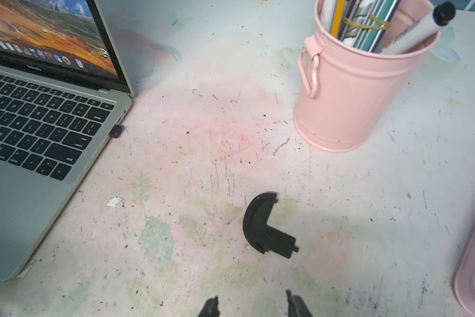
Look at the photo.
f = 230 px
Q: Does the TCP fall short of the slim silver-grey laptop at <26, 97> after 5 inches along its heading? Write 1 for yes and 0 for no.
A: 1
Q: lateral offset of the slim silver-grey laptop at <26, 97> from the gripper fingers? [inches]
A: 11.5 inches left
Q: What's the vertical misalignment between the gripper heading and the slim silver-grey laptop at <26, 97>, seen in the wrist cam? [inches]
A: 1.5 inches up
